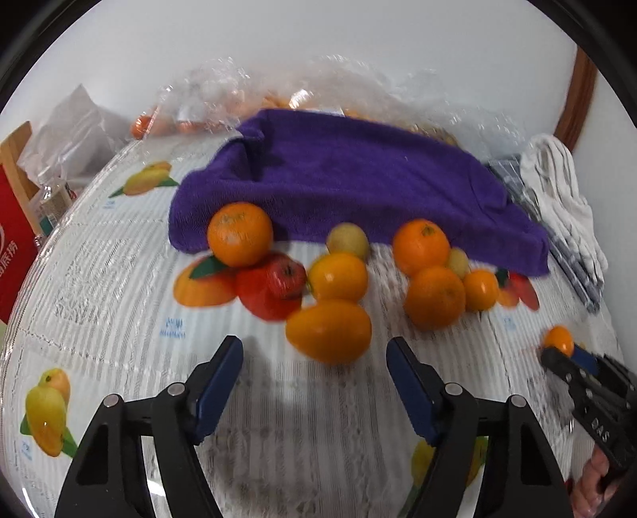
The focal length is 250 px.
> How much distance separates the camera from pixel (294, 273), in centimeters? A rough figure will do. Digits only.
13
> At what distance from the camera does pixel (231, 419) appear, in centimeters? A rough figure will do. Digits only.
10
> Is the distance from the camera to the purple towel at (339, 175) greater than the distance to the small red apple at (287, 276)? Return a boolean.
True
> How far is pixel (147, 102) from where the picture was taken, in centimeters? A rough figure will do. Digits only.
31
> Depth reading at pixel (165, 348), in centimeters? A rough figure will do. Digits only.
11
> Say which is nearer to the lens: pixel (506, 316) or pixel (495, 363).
pixel (495, 363)
